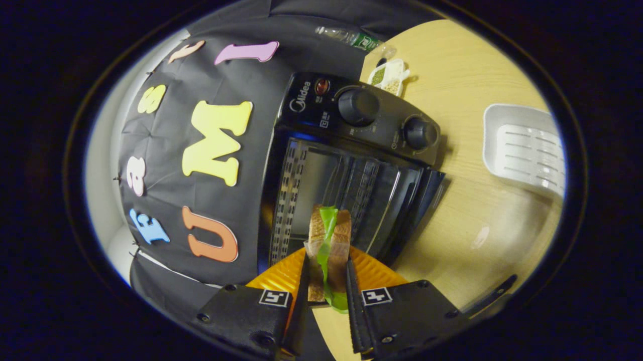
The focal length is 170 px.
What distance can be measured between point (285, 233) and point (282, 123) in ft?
0.419

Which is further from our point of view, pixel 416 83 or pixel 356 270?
pixel 416 83

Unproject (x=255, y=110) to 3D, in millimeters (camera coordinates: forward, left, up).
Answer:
(504, 251, 313)

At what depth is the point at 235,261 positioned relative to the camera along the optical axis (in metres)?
0.670

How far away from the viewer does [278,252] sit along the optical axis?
0.168 metres

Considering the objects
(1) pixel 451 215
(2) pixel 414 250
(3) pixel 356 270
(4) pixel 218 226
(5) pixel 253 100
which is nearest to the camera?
(3) pixel 356 270

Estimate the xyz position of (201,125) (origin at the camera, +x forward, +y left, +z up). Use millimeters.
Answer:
(475, 499, 274)

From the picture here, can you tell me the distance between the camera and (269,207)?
13.5 cm

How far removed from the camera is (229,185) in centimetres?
56.8

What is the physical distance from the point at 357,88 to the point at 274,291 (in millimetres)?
170

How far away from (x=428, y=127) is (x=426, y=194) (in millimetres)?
91

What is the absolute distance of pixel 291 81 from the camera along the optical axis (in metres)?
0.100

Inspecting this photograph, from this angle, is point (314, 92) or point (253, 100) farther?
point (253, 100)

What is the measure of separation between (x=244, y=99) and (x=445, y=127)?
2.073 ft

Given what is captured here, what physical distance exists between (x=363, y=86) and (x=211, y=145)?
2.058ft

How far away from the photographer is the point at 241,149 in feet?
1.779

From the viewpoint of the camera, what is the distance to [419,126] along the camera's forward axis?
0.124m

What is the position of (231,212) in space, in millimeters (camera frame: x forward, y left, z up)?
(598, 386, -139)

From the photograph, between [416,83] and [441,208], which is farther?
[416,83]

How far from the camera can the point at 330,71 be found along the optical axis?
1.626ft

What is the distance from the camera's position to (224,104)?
18.52 inches

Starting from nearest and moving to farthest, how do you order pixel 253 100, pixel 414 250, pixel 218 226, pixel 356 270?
pixel 356 270 → pixel 414 250 → pixel 253 100 → pixel 218 226

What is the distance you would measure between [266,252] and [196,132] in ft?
2.152
